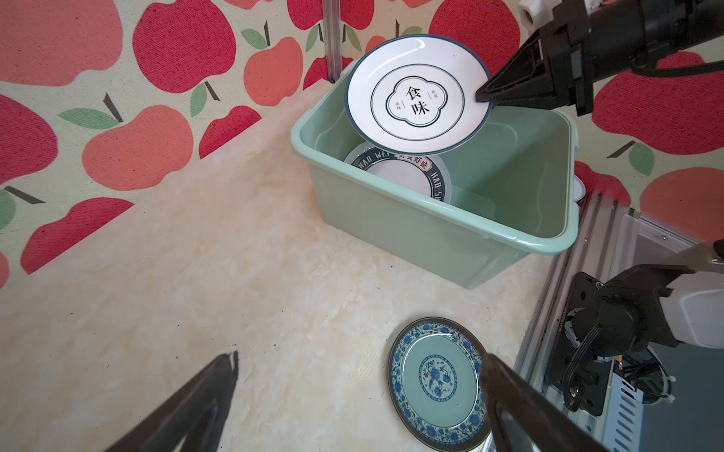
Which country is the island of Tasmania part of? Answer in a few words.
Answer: Australia
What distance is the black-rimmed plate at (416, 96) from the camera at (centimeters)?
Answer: 30.5
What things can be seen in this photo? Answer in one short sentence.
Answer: There are several plates, a pale green bin, robot gripper parts, a light tabletop and an apple-patterned backdrop.
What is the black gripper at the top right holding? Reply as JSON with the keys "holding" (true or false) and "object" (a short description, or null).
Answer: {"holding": true, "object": "white plate with a dark blue rim"}
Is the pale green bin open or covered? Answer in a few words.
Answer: Open, with no lid on
